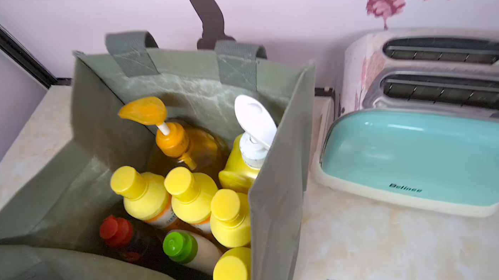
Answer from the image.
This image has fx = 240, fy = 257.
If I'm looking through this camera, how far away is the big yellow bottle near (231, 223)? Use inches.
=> 8.7
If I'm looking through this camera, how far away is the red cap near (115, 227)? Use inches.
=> 10.4
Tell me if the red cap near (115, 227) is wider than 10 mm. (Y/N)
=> Y.
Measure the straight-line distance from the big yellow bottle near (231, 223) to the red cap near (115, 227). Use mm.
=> 137
